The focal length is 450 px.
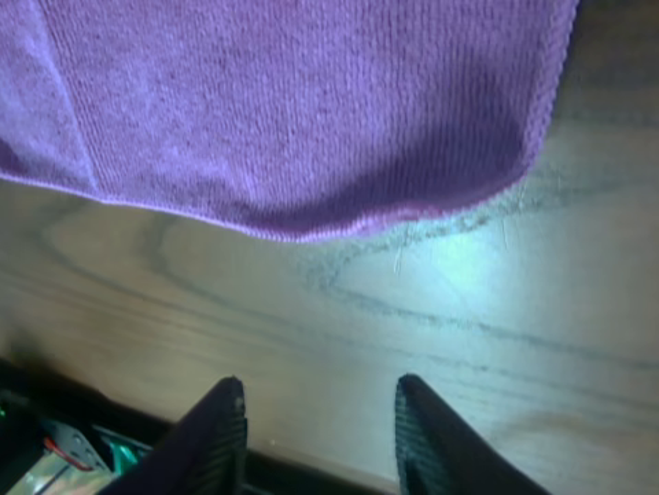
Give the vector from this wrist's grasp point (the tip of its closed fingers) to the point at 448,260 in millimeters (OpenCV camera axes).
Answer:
(43, -30, 57)

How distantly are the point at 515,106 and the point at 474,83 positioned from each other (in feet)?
0.04

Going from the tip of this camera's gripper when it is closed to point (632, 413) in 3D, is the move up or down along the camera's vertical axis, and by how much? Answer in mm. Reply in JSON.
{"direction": "down", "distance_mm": 23}

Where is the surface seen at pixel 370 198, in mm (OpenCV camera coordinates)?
(13, -16, 147)

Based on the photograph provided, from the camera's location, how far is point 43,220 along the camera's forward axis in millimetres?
246

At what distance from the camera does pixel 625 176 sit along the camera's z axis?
0.380 ft

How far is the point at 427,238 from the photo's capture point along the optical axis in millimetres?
150

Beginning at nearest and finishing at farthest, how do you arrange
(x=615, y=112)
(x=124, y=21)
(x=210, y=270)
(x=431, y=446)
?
(x=431, y=446), (x=615, y=112), (x=124, y=21), (x=210, y=270)

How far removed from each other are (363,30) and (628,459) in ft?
0.58

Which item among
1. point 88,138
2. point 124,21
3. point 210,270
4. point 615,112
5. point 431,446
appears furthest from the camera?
point 210,270

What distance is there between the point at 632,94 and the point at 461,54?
0.132 ft

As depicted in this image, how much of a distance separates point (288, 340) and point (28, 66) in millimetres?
160

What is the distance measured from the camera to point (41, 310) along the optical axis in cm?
31.7

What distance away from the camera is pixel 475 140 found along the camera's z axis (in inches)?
4.85

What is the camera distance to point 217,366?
25.5 cm

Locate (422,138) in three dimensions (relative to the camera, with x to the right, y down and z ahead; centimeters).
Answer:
(2.7, -3.1, 12.9)

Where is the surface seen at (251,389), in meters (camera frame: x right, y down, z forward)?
(-0.045, 0.082, 0.254)

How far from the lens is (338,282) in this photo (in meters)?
0.18

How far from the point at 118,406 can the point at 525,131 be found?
368 mm

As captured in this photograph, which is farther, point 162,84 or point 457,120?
point 162,84

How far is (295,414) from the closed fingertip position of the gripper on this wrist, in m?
0.17

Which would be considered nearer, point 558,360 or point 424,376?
point 558,360

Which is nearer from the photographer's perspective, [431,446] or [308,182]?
[431,446]

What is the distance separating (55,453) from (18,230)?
245 mm

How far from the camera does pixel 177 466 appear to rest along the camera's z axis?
0.192 feet

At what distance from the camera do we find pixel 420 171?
135 mm

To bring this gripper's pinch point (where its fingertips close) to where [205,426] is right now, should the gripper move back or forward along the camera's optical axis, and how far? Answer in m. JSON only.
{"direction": "back", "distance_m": 0.026}
